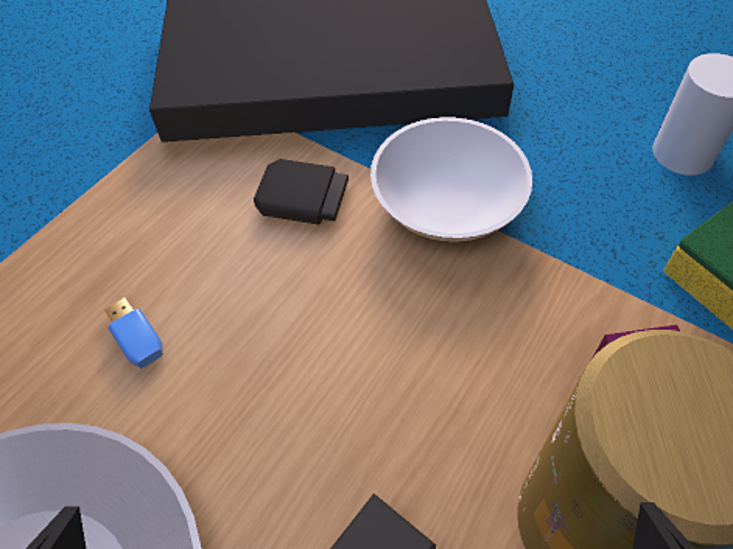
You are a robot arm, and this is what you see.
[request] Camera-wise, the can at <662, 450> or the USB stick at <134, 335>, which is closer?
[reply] the can
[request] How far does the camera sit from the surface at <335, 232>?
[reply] 0.391m
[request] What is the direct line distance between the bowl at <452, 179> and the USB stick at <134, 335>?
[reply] 0.203m
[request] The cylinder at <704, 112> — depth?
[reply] 0.371m
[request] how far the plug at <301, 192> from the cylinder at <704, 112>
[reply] 0.239m
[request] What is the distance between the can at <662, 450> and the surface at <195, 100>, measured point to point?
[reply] 0.337m
